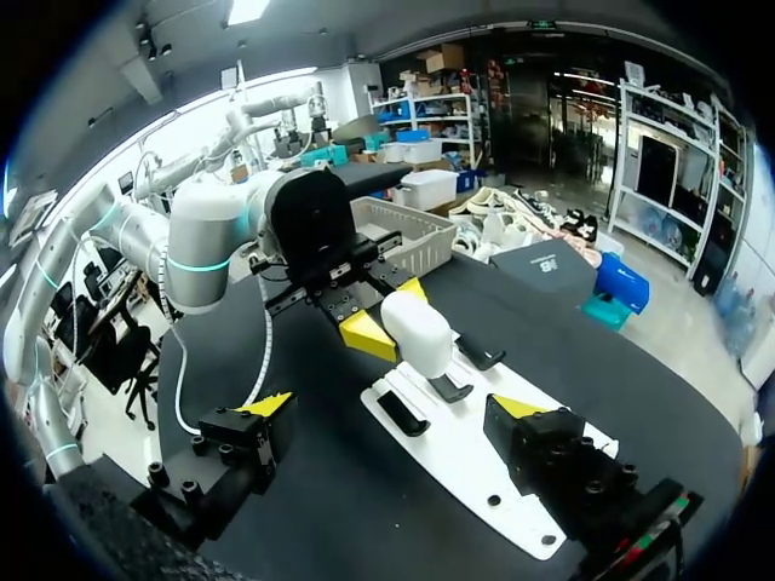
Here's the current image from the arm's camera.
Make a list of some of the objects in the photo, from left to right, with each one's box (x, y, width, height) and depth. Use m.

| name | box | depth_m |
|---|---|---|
| beige plastic crate | [351, 197, 104, 110] | 0.425 |
| white board | [361, 349, 257, 211] | 0.230 |
| white plastic bin | [394, 169, 64, 42] | 1.608 |
| blue plastic bin | [396, 130, 34, 13] | 2.322 |
| white plastic bin | [402, 140, 40, 23] | 2.233 |
| blue plastic bin | [457, 171, 19, 23] | 3.028 |
| dark gray box | [490, 238, 107, 69] | 0.647 |

